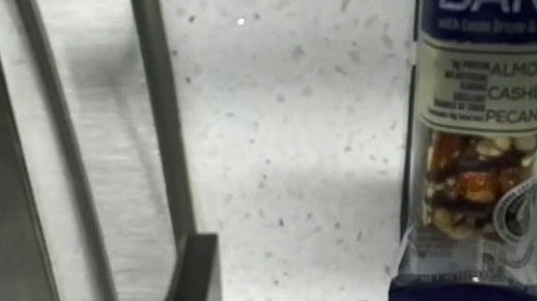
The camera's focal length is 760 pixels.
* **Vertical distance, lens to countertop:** 194 millimeters
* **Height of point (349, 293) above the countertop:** 0 millimeters
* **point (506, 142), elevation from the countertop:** 19 millimeters
